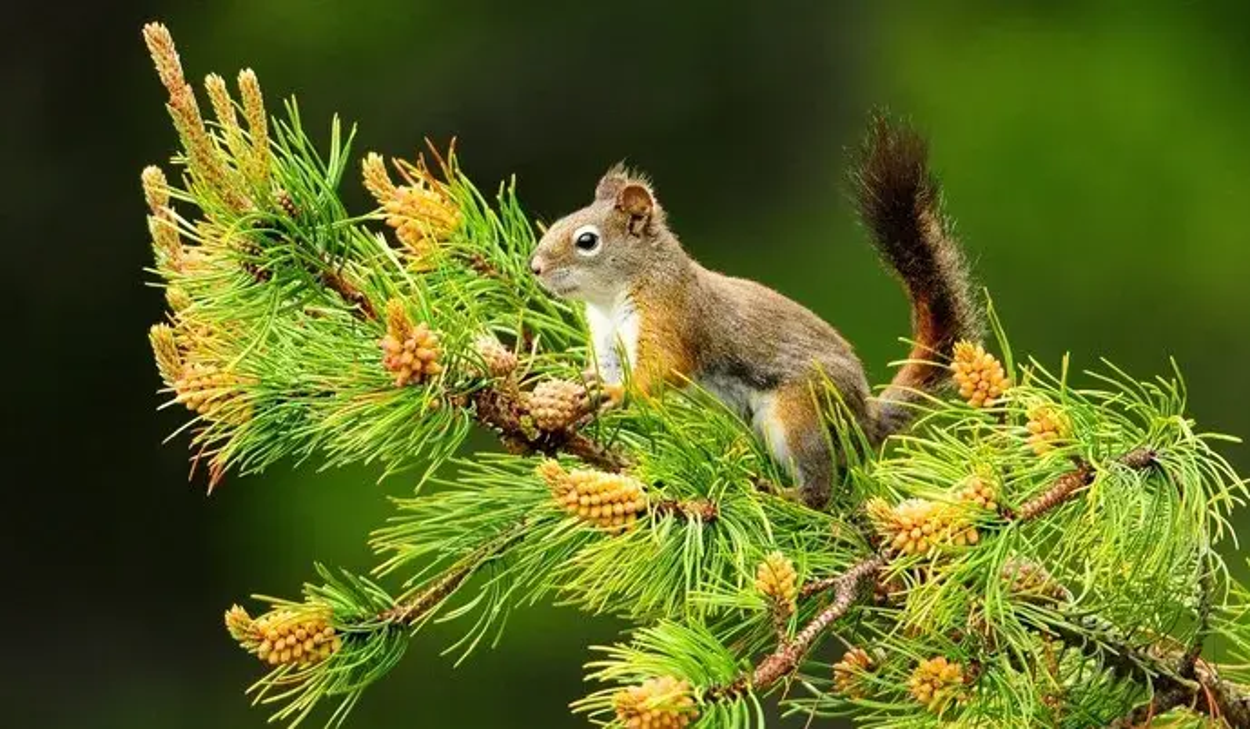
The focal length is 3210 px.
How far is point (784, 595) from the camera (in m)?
1.07
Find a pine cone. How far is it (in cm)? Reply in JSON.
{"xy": [283, 635], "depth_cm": 111.1}
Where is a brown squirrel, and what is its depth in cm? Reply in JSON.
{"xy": [759, 320], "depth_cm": 147.7}
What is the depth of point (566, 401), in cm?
111.7
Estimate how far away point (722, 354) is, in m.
1.47
